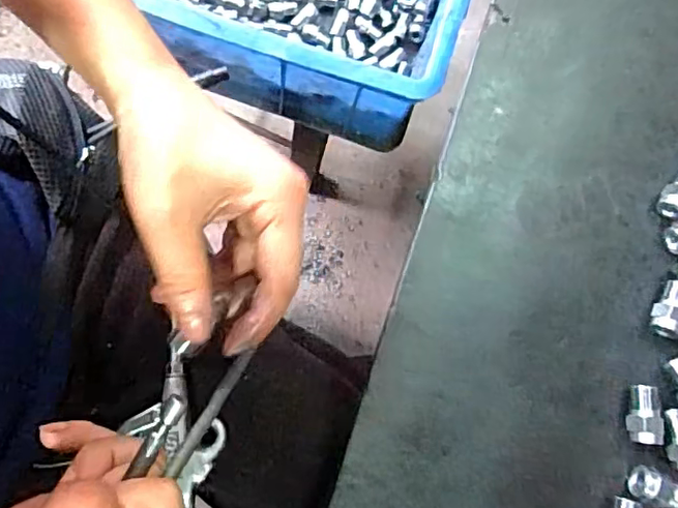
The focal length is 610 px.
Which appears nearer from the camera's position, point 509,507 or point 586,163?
point 509,507

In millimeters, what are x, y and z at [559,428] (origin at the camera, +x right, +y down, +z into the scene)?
(114, 91, 328)

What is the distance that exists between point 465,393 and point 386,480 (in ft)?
0.199

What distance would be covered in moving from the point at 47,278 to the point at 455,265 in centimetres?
25.1

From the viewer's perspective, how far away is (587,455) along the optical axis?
1.071 feet

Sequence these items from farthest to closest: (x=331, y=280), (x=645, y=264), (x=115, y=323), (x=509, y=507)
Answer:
(x=331, y=280)
(x=115, y=323)
(x=645, y=264)
(x=509, y=507)

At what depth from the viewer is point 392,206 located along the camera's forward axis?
3.149 ft

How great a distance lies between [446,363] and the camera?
33.1 cm

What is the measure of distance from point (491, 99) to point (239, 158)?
18.6cm

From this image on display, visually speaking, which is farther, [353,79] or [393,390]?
[353,79]

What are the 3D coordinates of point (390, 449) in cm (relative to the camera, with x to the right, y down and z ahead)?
(2.6, 9.9, 31.6)

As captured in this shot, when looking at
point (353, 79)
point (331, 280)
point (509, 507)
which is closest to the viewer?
point (509, 507)

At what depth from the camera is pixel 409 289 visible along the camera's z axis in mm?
336

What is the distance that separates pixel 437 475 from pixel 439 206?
0.466 ft

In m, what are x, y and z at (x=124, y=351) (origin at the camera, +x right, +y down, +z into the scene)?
(-0.139, 0.063, 0.389)

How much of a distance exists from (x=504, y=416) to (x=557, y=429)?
0.091 ft

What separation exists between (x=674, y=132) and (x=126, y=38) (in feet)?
1.021

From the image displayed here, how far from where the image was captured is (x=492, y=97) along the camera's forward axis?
1.201 ft

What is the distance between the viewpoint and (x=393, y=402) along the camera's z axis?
1.060ft

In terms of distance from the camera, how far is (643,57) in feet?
1.249

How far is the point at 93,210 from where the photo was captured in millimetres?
411

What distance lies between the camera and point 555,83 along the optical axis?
1.226ft

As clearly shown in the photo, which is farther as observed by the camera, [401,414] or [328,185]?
[328,185]
